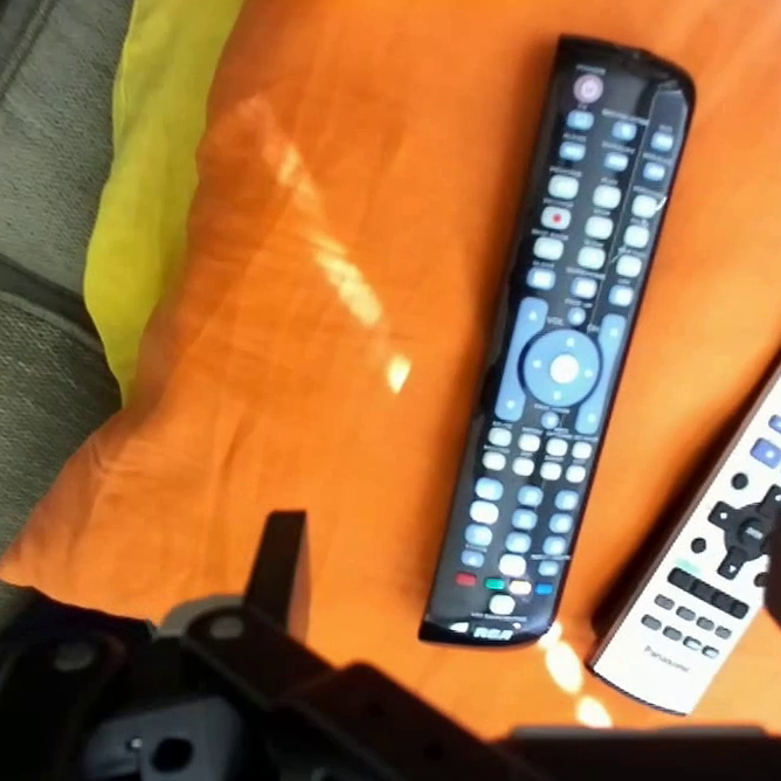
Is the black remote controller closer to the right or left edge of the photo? right
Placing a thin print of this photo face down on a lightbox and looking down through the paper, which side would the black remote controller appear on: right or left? left
